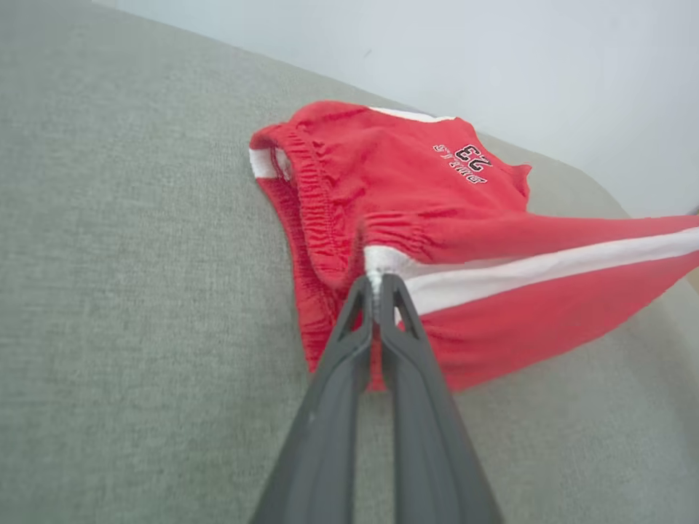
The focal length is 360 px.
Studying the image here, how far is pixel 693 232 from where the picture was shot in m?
0.225

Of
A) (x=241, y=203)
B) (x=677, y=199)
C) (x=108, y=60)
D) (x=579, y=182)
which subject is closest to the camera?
(x=241, y=203)

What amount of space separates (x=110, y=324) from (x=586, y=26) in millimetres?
765

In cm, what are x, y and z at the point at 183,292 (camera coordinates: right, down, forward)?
(-7.2, 1.3, 15.8)

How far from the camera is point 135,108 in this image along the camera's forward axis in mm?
220

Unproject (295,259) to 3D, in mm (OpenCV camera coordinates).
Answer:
(-27, -1, 189)

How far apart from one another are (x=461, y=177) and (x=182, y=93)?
22.4 centimetres

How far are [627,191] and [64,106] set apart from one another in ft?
3.674

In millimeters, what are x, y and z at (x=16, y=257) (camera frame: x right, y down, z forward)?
(-129, -2, 141)

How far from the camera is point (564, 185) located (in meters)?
0.509

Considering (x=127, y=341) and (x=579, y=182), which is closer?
(x=127, y=341)

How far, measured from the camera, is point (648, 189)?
0.884m

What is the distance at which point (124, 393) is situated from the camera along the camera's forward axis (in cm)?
12.9

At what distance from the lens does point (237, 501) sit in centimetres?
12.4

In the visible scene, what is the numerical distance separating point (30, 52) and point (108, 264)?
6.90 inches

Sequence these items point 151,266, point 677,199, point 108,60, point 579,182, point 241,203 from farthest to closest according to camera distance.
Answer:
point 677,199, point 579,182, point 108,60, point 241,203, point 151,266

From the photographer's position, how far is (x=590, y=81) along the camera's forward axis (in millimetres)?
631

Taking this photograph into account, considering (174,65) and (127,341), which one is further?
(174,65)

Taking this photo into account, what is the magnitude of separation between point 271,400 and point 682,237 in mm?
278

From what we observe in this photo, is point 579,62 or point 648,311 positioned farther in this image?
point 579,62

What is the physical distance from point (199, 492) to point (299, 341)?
0.068 metres

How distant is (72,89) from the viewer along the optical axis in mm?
211

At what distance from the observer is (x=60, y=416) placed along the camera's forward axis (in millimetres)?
118
